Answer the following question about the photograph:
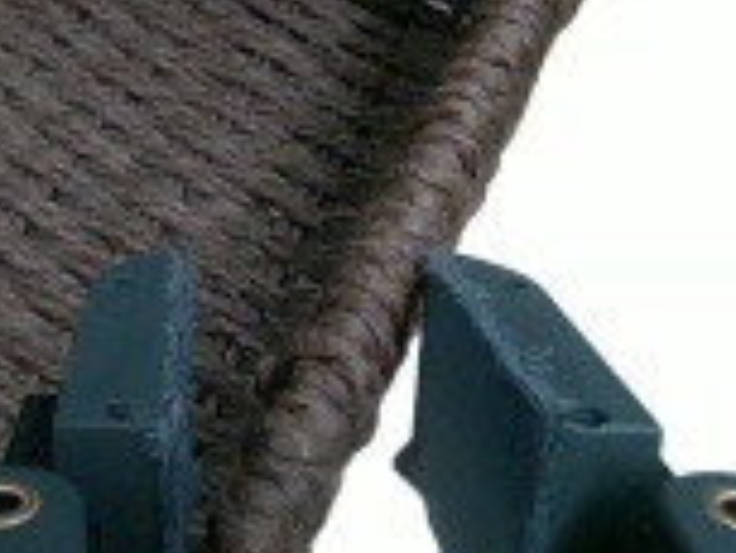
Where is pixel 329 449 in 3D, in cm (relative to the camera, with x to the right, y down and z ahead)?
(-0.4, 1.6, 9.6)

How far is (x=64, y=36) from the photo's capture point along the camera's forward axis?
0.835 ft

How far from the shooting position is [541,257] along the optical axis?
26.4 centimetres

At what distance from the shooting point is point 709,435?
24.7 cm

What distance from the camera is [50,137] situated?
24.1 centimetres

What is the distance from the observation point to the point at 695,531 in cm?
7.1

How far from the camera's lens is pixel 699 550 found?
0.226 ft

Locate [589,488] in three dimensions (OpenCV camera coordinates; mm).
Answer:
(15, 15, 77)

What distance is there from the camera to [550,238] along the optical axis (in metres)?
0.268

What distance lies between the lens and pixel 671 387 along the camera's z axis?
25.2 centimetres

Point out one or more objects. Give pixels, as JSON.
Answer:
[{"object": "basket", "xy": [449, 146]}]
